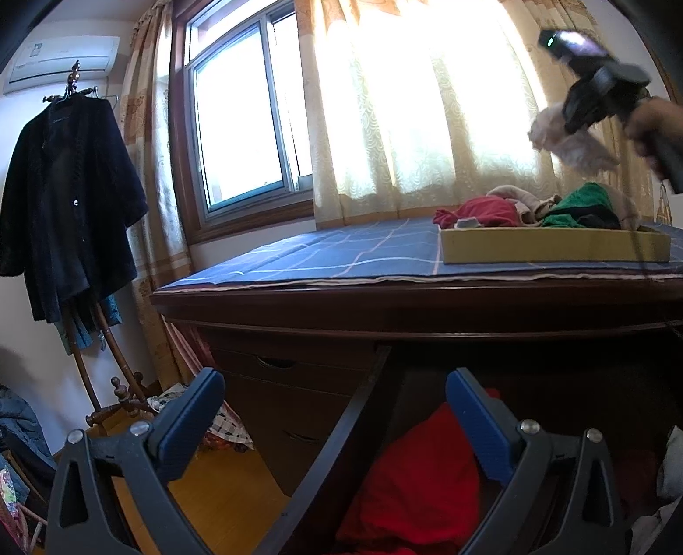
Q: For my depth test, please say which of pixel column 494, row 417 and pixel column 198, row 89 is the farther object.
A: Pixel column 198, row 89.
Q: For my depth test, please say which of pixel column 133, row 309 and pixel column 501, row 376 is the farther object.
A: Pixel column 133, row 309.
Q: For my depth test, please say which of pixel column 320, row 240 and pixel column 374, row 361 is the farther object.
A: Pixel column 320, row 240.
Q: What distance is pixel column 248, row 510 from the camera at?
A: Around 57.9 cm.
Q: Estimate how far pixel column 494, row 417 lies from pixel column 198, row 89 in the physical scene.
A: Around 167.2 cm.
